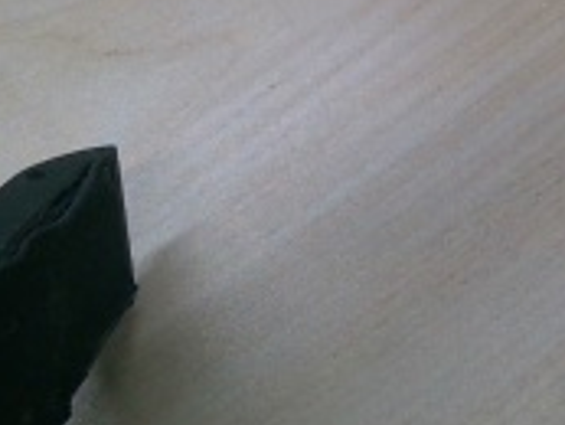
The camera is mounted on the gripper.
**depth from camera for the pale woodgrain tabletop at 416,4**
11.8 centimeters.

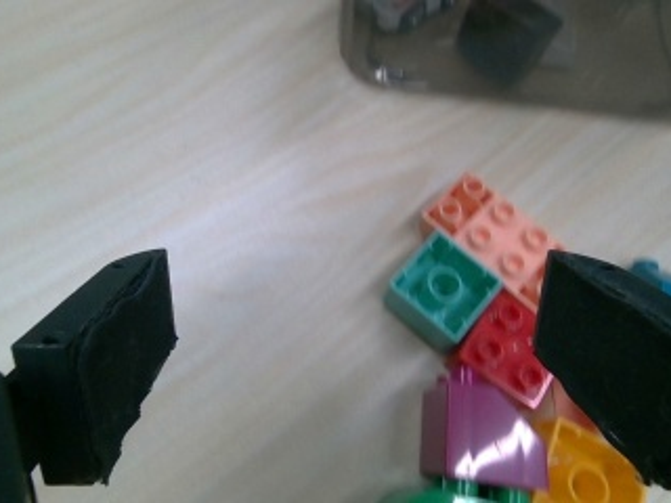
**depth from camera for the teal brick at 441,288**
18.1 centimeters.

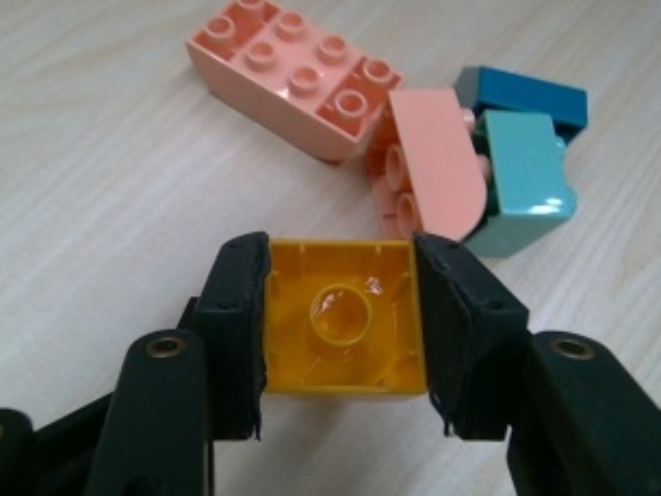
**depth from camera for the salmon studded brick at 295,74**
14.1 centimeters.

